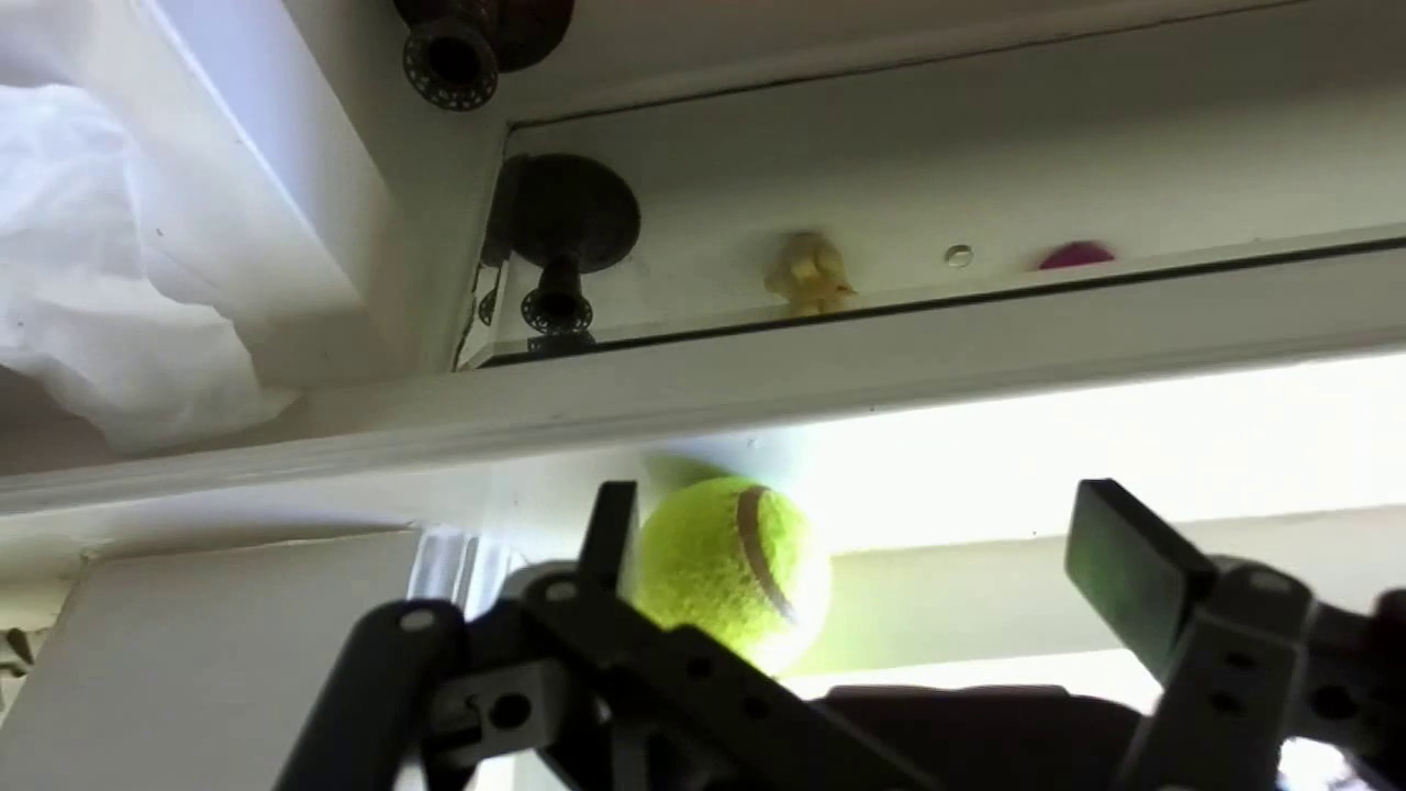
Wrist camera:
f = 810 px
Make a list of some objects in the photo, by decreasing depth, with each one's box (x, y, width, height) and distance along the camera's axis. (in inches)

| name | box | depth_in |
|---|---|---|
| pink round object | [1039, 241, 77, 29] | 22.1 |
| small yellow figurine | [765, 232, 91, 85] | 20.8 |
| white plastic bag | [0, 86, 293, 366] | 10.0 |
| yellow tennis ball | [631, 478, 199, 195] | 8.9 |

